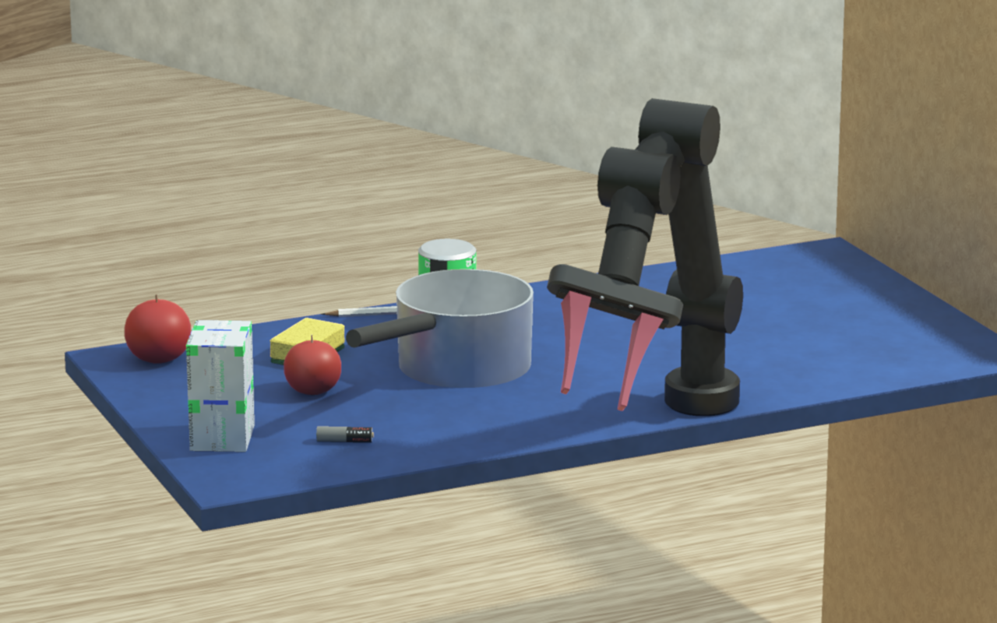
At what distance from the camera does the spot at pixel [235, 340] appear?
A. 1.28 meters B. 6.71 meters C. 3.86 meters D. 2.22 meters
C. 3.86 meters
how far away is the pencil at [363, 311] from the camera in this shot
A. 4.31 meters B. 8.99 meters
A. 4.31 meters
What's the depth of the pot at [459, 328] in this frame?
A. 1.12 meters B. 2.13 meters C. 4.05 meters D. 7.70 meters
C. 4.05 meters
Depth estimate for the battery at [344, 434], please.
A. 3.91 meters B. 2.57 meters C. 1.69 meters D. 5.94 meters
A. 3.91 meters
